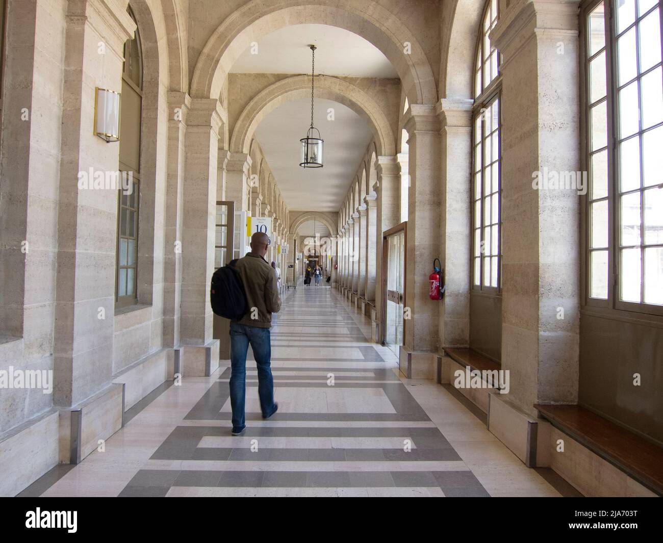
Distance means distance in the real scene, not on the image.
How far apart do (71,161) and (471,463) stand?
12.2ft

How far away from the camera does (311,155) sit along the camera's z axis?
975 cm

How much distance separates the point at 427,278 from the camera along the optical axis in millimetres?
6461

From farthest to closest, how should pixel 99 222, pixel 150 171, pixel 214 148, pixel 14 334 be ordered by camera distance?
pixel 214 148
pixel 150 171
pixel 99 222
pixel 14 334

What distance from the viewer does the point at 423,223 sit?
6.45 m

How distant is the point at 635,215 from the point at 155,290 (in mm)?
4947

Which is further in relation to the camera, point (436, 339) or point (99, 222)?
point (436, 339)

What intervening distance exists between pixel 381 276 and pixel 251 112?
14.7 ft

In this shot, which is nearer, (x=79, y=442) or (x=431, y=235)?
(x=79, y=442)

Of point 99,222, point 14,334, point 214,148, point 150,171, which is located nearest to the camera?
point 14,334

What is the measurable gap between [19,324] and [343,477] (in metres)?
2.40

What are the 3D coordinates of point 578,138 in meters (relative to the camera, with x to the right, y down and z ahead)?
(1.89, -1.02, 3.58)

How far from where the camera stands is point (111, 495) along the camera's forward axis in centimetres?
287

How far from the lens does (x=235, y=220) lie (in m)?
9.67

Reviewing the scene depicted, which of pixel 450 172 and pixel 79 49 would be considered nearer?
pixel 79 49

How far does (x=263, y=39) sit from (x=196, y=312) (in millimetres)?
5255

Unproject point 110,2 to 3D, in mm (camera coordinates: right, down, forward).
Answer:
(-1731, -2104, 3656)

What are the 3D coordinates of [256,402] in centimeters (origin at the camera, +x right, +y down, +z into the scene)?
(-81, 140, 502)

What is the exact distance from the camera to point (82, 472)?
3.19 m

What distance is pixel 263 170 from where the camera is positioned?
17312 millimetres

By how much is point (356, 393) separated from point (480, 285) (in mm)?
2046

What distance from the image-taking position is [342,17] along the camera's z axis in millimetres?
6633

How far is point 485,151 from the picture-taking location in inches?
227
